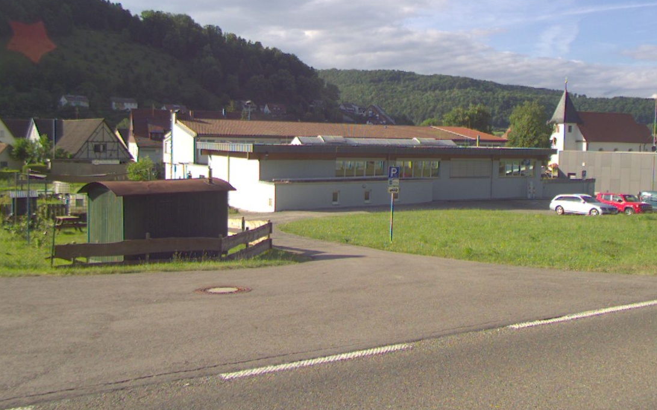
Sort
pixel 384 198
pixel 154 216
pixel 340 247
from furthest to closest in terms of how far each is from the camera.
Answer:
pixel 384 198 → pixel 340 247 → pixel 154 216

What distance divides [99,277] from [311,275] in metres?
3.51

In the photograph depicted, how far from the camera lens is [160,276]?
9.79 meters

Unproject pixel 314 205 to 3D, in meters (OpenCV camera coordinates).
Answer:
(-1.02, -0.02, 43.57)

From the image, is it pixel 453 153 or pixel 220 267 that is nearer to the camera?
pixel 220 267

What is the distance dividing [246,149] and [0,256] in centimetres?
3205

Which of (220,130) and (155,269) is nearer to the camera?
(155,269)

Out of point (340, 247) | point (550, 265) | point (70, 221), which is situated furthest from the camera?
point (70, 221)

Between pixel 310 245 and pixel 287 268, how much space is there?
789 cm

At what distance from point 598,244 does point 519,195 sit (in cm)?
4133

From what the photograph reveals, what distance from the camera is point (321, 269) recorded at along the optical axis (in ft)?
35.1

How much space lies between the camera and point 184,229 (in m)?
15.3

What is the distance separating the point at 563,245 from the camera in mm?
16479

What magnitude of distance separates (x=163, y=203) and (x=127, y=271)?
15.2 ft

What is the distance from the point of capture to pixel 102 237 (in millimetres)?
13665

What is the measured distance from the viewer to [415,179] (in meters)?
51.3

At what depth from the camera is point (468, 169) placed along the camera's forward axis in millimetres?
56317

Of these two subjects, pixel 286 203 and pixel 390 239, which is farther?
pixel 286 203

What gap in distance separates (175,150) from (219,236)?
54107 mm

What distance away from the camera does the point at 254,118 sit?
69.6 metres

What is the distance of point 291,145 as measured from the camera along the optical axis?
4607 centimetres

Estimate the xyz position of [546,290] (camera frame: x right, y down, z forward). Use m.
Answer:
(2.87, 1.08, 8.04)

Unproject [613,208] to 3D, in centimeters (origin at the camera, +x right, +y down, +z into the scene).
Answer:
(1709, 18, 3655)
